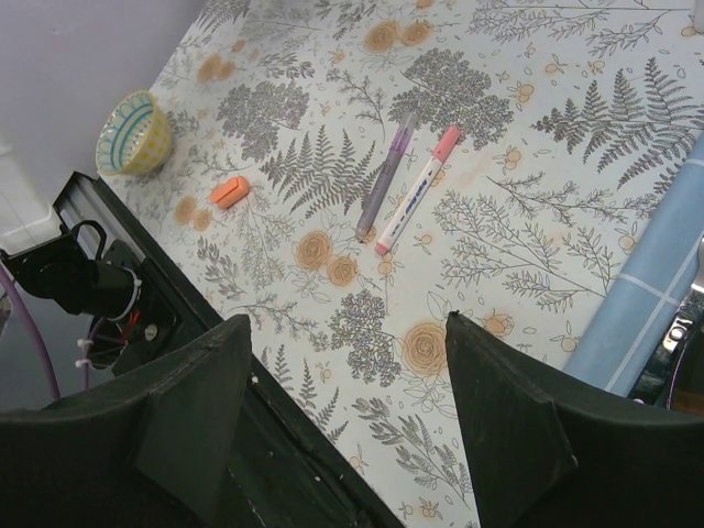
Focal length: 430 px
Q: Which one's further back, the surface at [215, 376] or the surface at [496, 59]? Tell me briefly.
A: The surface at [496, 59] is the farther one.
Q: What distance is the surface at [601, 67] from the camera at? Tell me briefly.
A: Looks like 32.3 centimeters.
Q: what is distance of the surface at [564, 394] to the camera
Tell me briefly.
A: Looks like 7.9 centimeters.
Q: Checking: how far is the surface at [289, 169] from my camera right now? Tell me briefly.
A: It's roughly 46.0 centimeters from the lens.
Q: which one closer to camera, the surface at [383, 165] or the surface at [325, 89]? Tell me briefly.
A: The nearer one is the surface at [383, 165].
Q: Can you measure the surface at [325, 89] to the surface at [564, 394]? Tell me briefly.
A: approx 45.2 centimeters
